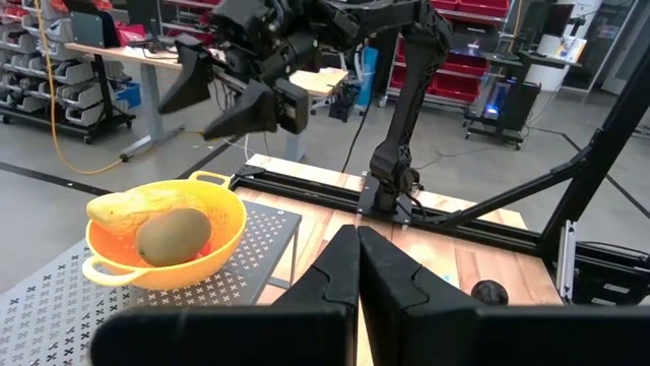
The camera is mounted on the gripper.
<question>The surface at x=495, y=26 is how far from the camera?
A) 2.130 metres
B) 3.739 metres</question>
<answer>B) 3.739 metres</answer>
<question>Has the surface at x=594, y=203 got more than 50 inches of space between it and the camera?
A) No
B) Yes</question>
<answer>B) Yes</answer>
